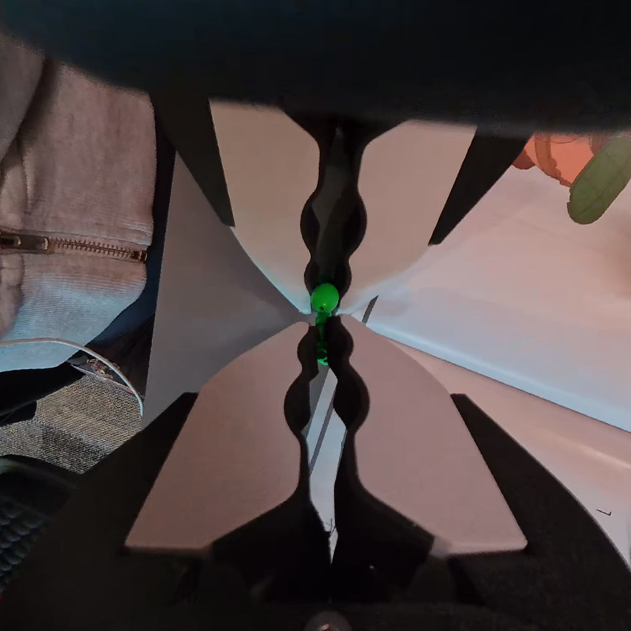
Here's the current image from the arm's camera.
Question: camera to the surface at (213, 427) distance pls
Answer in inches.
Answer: roughly 3.3 inches

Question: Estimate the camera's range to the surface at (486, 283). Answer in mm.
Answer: roughly 158 millimeters

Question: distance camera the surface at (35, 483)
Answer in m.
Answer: roughly 0.326 meters

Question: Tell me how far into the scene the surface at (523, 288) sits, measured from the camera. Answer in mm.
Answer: roughly 155 millimeters

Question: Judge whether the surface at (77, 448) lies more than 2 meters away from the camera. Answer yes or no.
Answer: no

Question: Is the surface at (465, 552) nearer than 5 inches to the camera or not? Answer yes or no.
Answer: yes

